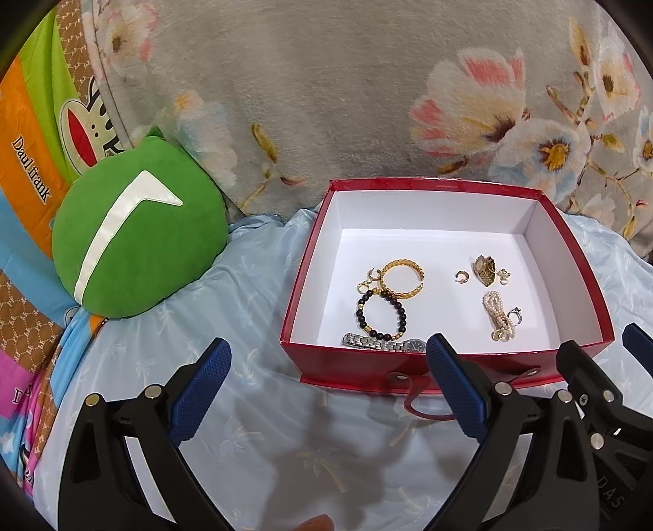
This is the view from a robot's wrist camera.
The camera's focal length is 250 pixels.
> Which is more close to camera, the point at (461,105) or the point at (529,223)?
point at (461,105)
> Which is more close to camera, the point at (325,158) or the point at (340,323)?
point at (340,323)
> Which is more close to camera, the point at (447,159) or the point at (288,56)?
point at (288,56)
> Find the depth of the point at (360,201). Answer in inches.
14.2
